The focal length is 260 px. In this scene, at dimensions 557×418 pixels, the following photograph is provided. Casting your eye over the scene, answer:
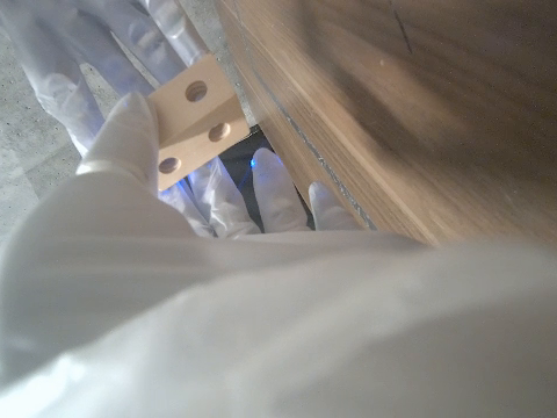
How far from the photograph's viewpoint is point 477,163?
0.140 m

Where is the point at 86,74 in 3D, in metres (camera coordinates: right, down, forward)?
(-0.463, -0.298, 0.564)

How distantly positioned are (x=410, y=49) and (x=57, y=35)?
0.187 metres

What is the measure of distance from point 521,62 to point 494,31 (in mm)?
14

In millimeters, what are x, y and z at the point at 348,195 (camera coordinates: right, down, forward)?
(81, -14, 328)

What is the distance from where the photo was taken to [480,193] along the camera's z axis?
0.146 m

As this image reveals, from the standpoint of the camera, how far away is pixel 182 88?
0.406ft

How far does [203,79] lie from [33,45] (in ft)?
0.298

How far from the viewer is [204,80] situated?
12.5 cm

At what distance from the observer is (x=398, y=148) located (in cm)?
19.2

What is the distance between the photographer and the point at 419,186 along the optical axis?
0.190 meters

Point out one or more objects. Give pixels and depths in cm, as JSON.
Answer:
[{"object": "wooden block", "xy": [200, 116], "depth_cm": 12.0}]

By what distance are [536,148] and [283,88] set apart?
315 mm

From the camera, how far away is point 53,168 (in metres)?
0.658

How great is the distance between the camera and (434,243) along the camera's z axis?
0.204 meters

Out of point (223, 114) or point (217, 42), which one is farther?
point (217, 42)

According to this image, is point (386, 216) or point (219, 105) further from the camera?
point (386, 216)

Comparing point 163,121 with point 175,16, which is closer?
point 163,121
